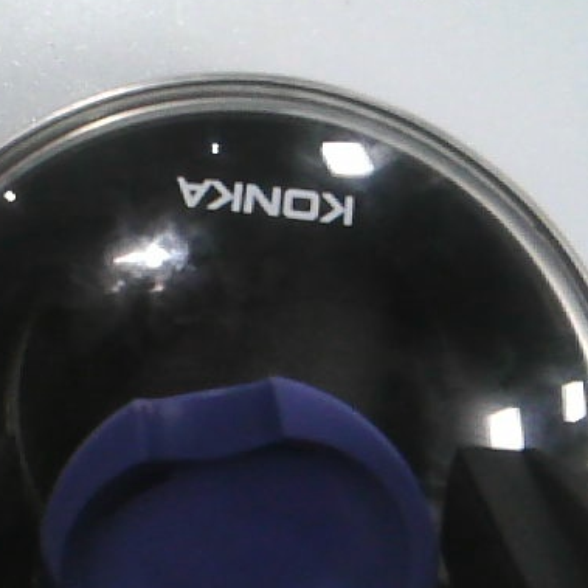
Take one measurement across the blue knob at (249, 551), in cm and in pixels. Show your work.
True size ≈ 6.0 cm
Edge pixels: (42, 551), (436, 551)
Size in pixels = 436 - 42 = 394 px
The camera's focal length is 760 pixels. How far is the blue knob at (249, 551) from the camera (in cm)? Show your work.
Distance = focal length × true size / size in pixels = 760 × 6.0 / 394 = 11.6 cm
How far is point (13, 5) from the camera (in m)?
0.245
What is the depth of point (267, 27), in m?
0.244
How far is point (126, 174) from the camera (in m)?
0.159
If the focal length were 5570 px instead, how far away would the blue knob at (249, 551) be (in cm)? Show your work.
Distance = focal length × true size / size in pixels = 5570 × 6.0 / 394 = 84.8 cm
